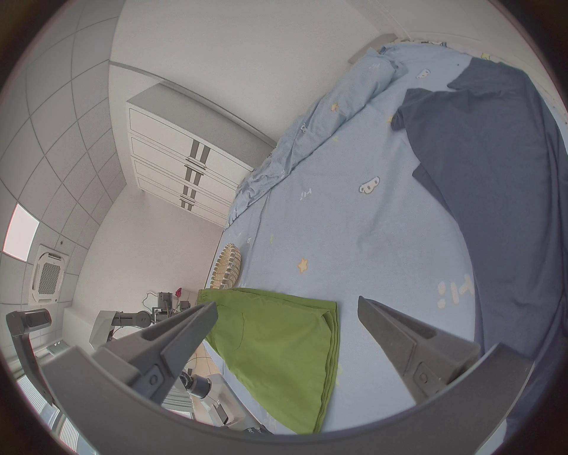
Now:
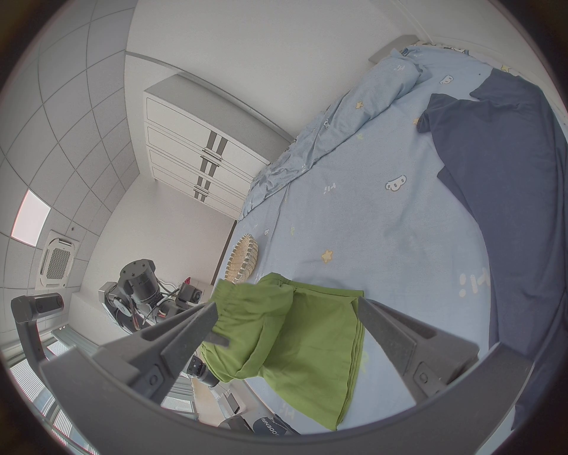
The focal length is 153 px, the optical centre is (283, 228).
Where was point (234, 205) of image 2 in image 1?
[221, 213]
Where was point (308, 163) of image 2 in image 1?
[287, 168]
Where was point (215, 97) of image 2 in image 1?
[197, 105]
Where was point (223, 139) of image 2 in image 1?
[205, 147]
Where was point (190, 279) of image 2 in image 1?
[181, 290]
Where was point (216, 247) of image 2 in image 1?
[206, 256]
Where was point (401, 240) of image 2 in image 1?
[375, 246]
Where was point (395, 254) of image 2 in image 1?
[368, 261]
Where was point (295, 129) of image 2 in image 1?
[278, 134]
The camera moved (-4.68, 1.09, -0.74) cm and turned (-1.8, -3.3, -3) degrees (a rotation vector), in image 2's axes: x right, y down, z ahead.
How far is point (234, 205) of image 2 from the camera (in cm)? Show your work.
In image 1: (221, 213)
Lens distortion: small
With the camera's turn undone = (221, 213) rotated by (1.8, 3.3, 3) degrees = (232, 206)
Shift in x = 232 - 234 = -2 px, too small to triangulate
Depth by eye: about 234.4 cm
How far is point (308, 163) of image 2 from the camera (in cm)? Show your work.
In image 1: (287, 168)
Lens distortion: small
With the camera's turn undone = (287, 168) rotated by (1.8, 3.3, 3) degrees = (299, 163)
Shift in x = 299 - 308 = -9 px, too small to triangulate
Depth by eye: about 68.7 cm
